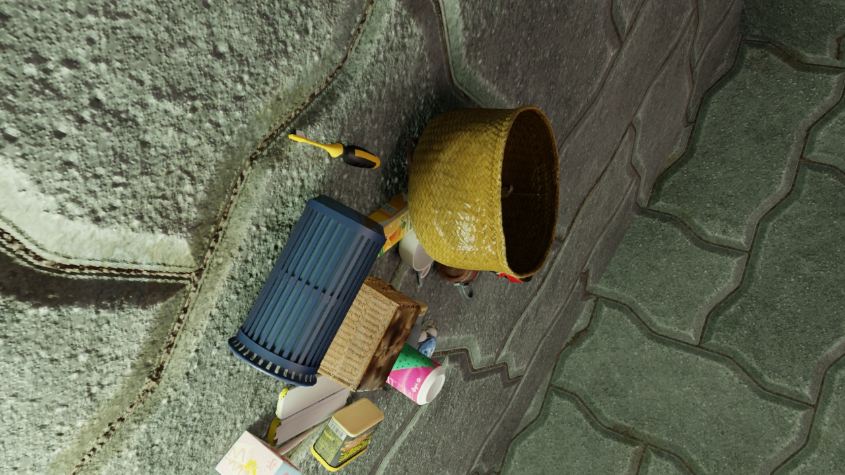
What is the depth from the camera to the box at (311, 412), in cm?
115.6
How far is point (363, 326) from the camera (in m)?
1.05
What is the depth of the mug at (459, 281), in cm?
137.3
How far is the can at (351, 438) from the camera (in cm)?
125.8
